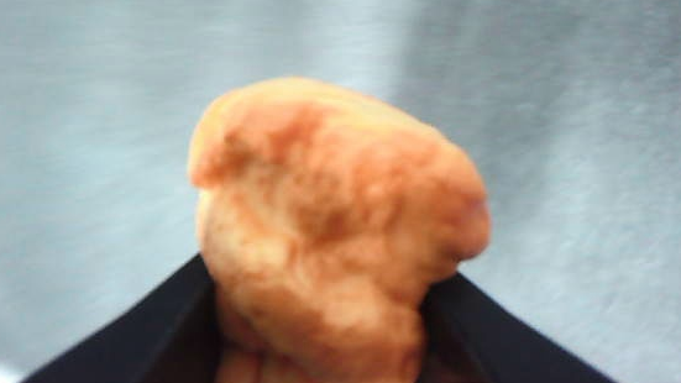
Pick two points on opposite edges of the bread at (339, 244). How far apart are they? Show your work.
Real size ~ 4.5 cm
Opposite edges: (199, 244), (486, 244)
Size in pixels = 486 - 199 = 287 px
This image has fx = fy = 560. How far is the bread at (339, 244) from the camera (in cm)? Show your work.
Depth = focal length * real size / size in pixels = 560 * 4.5 / 287 = 8.8 cm
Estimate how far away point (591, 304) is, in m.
0.197
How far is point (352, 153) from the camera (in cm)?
8.3
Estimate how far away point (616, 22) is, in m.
0.190
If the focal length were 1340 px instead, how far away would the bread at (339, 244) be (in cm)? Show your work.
Depth = focal length * real size / size in pixels = 1340 * 4.5 / 287 = 21.0 cm
